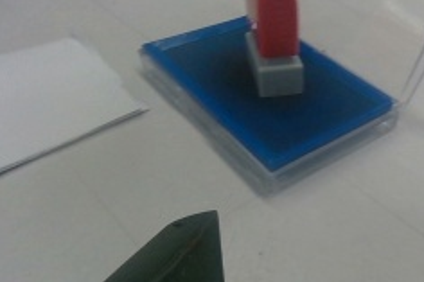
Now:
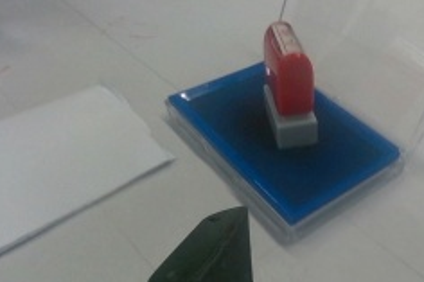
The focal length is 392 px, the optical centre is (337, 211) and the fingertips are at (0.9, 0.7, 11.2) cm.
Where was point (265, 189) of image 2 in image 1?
[243, 136]
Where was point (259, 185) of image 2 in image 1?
[237, 132]
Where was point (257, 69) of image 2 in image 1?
[242, 22]
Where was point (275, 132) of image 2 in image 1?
[257, 77]
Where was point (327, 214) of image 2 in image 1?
[312, 167]
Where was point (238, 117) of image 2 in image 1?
[217, 68]
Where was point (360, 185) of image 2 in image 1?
[348, 135]
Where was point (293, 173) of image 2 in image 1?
[275, 120]
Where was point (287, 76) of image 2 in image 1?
[270, 15]
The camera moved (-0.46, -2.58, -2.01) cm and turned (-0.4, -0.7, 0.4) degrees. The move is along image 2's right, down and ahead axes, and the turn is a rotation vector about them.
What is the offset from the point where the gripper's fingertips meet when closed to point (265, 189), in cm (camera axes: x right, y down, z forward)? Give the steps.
Same point in image 1: (243, 136)
Lens distortion: small
Corrected for the turn = (243, 136) rotated by (0.4, 0.7, -0.4) degrees = (247, 134)
Parallax in y = 134 - 189 = -55 px
Pixels from centre = 134 - 211 = -77 px
Depth = (focal length * move down - pixels from centre * move ahead) / parallax = (392 * (-2.58) - (-77) * (-2.01)) / (-55) = (-1011.36 - 154.77) / (-55) = -1166.13 / (-55) = 21.2 cm
Right of the camera = (x - centre x) * depth / focal length = (265 - 337) * 21.2 / 392 = -3.9 cm
Down from the camera = (y - centre y) * depth / focal length = (189 - 211) * 21.2 / 392 = -1.2 cm
Offset = (right, down, depth) - fingertips = (-3.9, -1.2, 21.2) - (0.9, 0.7, 11.2) = (-4.8, -1.9, 10.0) cm
Between the fingers? no
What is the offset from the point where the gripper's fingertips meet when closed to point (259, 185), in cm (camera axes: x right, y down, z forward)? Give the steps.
Same point in image 1: (237, 132)
Lens distortion: small
Corrected for the turn = (237, 132) rotated by (0.4, 0.7, -0.4) degrees = (241, 130)
Parallax in y = 130 - 185 = -55 px
Pixels from centre = 130 - 211 = -81 px
Depth = (focal length * move down - pixels from centre * move ahead) / parallax = (392 * (-2.58) - (-81) * (-2.01)) / (-55) = (-1011.36 - 162.81) / (-55) = -1174.17 / (-55) = 21.3 cm
Right of the camera = (x - centre x) * depth / focal length = (259 - 337) * 21.3 / 392 = -4.2 cm
Down from the camera = (y - centre y) * depth / focal length = (185 - 211) * 21.3 / 392 = -1.4 cm
Offset = (right, down, depth) - fingertips = (-4.2, -1.4, 21.3) - (0.9, 0.7, 11.2) = (-5.1, -2.1, 10.1) cm
Between the fingers? no
